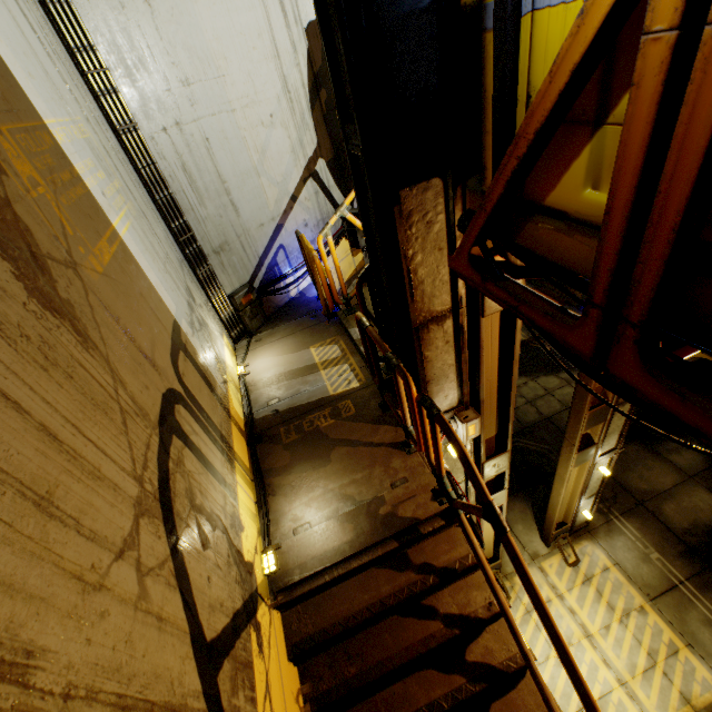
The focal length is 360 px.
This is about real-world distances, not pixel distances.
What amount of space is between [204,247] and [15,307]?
444 centimetres

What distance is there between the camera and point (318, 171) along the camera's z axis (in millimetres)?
7301

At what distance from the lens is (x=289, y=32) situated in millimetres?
6070

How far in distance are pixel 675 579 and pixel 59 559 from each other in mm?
10454

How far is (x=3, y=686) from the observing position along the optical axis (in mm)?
1017

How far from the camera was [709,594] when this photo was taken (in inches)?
276

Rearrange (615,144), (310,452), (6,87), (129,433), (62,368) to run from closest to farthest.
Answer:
(615,144) → (62,368) → (129,433) → (6,87) → (310,452)

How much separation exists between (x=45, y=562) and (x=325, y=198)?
7.57m

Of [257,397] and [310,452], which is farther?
[257,397]

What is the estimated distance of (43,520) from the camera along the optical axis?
1353mm

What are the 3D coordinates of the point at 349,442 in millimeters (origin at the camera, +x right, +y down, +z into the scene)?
(-74, 1043, 4309)

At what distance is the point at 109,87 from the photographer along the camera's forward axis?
4.27 metres

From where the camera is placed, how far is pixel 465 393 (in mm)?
4035

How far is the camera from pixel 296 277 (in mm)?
7477

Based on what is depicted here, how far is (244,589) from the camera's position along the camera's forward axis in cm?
281

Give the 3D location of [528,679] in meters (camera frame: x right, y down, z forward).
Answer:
(1.52, 2.84, 3.13)

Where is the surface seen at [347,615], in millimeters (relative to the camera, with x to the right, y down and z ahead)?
(-74, 2316, 3174)

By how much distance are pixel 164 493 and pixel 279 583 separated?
1.69m

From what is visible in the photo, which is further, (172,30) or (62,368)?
(172,30)

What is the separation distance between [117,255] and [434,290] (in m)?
2.75

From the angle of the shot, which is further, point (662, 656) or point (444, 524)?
point (662, 656)

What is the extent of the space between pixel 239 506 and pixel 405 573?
169 centimetres

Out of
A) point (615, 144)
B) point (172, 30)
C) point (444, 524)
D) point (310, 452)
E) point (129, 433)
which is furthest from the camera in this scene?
point (172, 30)
